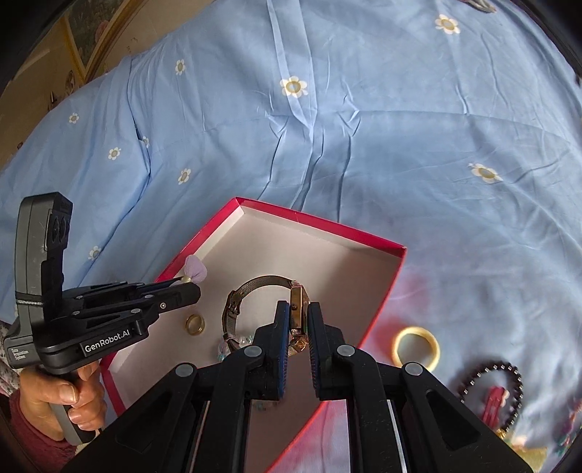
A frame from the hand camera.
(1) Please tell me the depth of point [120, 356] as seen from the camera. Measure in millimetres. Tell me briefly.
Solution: Point [120, 356] has a depth from the camera of 185 millimetres.
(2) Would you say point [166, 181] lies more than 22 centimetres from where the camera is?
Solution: yes
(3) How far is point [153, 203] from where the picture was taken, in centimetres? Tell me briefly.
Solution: The range from the camera to point [153, 203] is 47.1 centimetres.
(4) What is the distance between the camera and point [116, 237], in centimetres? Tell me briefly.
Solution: The estimated depth of point [116, 237] from the camera is 45.7 centimetres.
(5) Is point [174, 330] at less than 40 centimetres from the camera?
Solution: yes
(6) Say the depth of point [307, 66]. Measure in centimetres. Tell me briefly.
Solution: The camera is separated from point [307, 66] by 29.2 centimetres.
